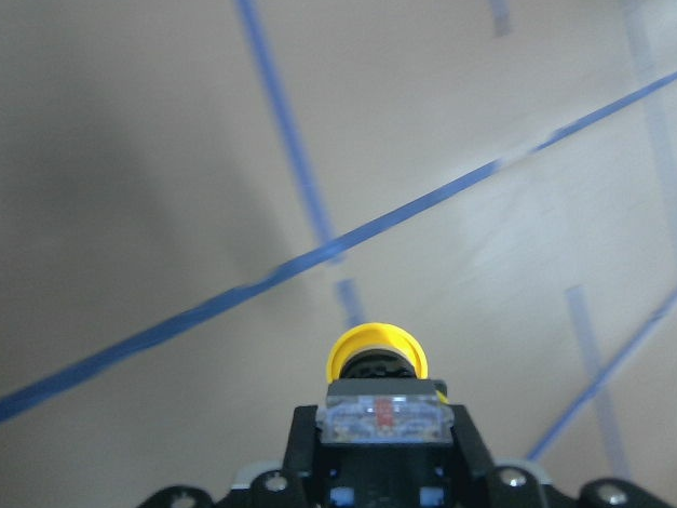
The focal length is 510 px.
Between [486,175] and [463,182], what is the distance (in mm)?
23

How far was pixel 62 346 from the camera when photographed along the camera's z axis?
235 mm

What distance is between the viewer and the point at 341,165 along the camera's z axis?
12.17 inches

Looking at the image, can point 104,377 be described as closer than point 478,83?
Yes

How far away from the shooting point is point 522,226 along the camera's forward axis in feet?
1.277

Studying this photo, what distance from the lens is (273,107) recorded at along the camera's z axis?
11.40 inches

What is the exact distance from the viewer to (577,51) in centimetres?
42.4

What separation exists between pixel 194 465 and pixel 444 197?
227mm

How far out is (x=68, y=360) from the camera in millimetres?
236

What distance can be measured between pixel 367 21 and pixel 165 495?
0.299 metres

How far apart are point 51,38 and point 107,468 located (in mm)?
205

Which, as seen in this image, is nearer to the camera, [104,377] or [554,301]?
[104,377]

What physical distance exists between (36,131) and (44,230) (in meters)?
0.046

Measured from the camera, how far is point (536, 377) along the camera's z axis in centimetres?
38.9

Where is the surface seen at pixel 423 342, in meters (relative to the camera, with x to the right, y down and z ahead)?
(0.057, 0.058, 0.335)

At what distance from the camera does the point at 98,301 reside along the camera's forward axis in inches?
9.55

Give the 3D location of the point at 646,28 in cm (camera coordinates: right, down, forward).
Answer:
(30.0, -22.0, 48.5)

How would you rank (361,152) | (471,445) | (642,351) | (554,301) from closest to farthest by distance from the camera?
(471,445) < (361,152) < (554,301) < (642,351)

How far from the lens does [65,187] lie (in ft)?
0.781

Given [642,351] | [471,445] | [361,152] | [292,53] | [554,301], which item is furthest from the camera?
[642,351]

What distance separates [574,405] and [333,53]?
33.2 centimetres

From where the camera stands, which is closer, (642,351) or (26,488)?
(26,488)

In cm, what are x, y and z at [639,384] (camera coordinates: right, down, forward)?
(27.3, 11.8, 45.4)
